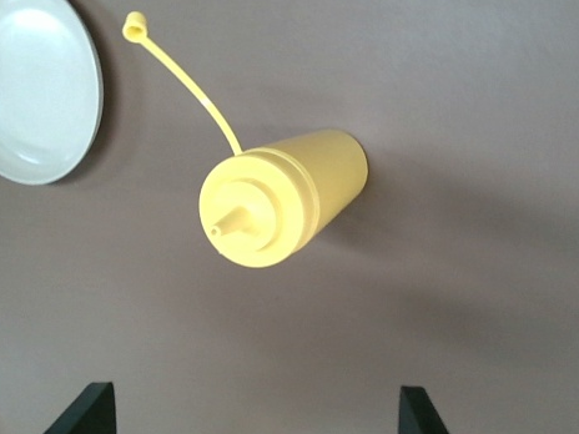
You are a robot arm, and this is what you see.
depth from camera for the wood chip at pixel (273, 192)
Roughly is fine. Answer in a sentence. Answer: I can't find the wood chip in this picture.
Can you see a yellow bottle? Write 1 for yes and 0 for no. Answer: 1
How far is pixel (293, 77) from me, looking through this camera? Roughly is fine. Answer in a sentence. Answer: The distance from the camera to pixel (293, 77) is 16 in.
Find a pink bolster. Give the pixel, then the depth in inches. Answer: This photo doesn't show any pink bolster.
